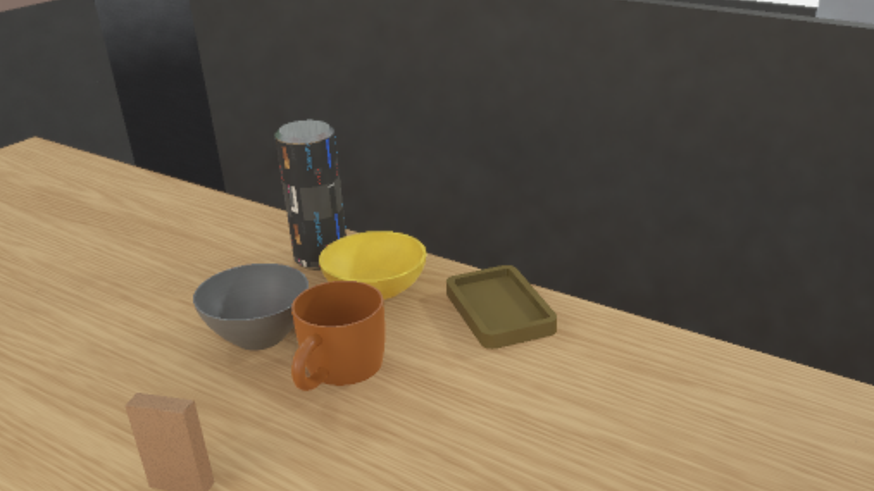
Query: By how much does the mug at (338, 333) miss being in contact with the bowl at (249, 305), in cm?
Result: about 0.7 cm
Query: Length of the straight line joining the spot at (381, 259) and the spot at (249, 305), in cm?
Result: about 13.9 cm
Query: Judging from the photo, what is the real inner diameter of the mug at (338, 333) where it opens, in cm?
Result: about 6.7 cm
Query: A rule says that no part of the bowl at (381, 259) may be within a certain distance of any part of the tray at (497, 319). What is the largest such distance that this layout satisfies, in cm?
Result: about 2.3 cm
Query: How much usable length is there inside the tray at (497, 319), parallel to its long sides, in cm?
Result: about 9.3 cm
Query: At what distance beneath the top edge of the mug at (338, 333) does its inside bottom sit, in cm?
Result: about 5.6 cm
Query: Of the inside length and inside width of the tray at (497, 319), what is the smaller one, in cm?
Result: about 5.6 cm
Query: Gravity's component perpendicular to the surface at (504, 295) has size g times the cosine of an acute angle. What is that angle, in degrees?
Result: about 0°
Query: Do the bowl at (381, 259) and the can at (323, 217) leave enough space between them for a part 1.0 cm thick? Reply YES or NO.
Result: NO
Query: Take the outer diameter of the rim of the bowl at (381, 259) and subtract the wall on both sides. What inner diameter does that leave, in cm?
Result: about 9.1 cm
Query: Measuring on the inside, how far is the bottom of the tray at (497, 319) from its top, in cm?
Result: about 0.8 cm
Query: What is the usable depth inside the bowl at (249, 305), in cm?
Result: about 4.3 cm
